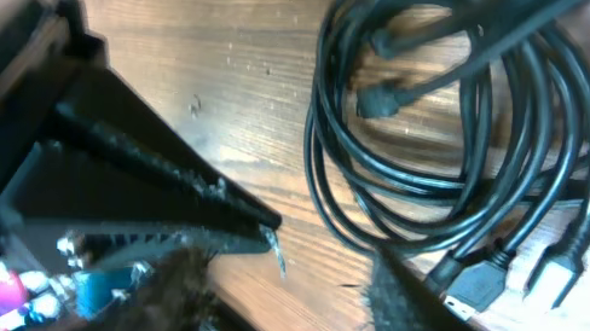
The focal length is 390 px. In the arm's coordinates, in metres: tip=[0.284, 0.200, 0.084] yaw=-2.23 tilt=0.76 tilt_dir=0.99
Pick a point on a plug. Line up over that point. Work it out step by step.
Plug: pixel (376, 102)
Where the gripper would land: (460, 123)
Error right in the image ≈ -0.029 m
Error up in the image ≈ 0.005 m
Image right, in the arm's axes = (cos(yaw), sin(yaw)) = (cos(-2.23), sin(-2.23)) = (-0.612, -0.790)
Image up, in the arm's axes = (-sin(yaw), cos(yaw)) = (0.790, -0.612)
Move = error right · image right + error up · image up = -0.029 · (-0.612, -0.790) + 0.005 · (0.790, -0.612) = (0.022, 0.020) m
Goal = tip + move = (0.284, 0.200) + (0.022, 0.020) = (0.306, 0.220) m
Length of the move = √(0.022² + 0.020²) = 0.030 m
Already lined up (within 0.02 m)? 0.030 ≥ 0.02, so no
